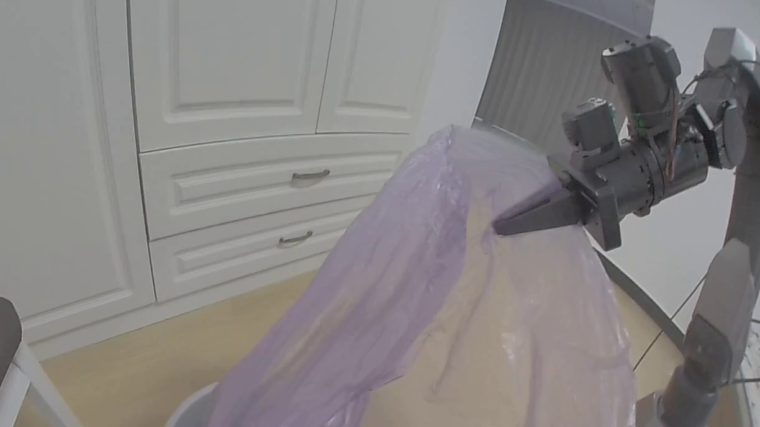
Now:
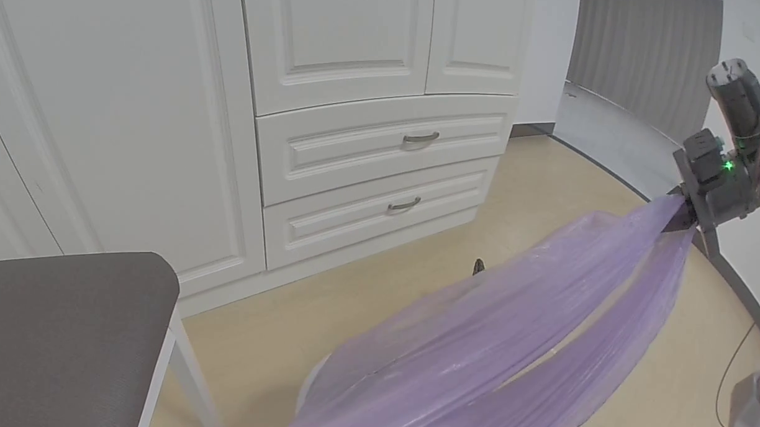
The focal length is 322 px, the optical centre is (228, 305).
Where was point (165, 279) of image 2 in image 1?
[9, 320]
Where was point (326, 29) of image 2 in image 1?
[214, 68]
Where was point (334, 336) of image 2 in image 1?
[222, 368]
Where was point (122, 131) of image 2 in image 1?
[4, 163]
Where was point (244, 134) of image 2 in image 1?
[127, 169]
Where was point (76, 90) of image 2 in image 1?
out of view
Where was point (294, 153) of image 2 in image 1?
[178, 189]
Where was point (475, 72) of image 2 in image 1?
[369, 112]
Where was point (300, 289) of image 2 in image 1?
[192, 320]
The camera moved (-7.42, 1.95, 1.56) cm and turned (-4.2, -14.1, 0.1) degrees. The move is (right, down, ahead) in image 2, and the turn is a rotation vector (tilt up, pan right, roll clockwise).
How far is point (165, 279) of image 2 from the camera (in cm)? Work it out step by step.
In image 1: (9, 320)
Lens distortion: too large to triangulate
Depth by eye ~ 27.4 cm
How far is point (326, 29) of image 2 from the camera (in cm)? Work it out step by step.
In image 1: (214, 68)
Lens distortion: too large to triangulate
Depth by eye ~ 41.4 cm
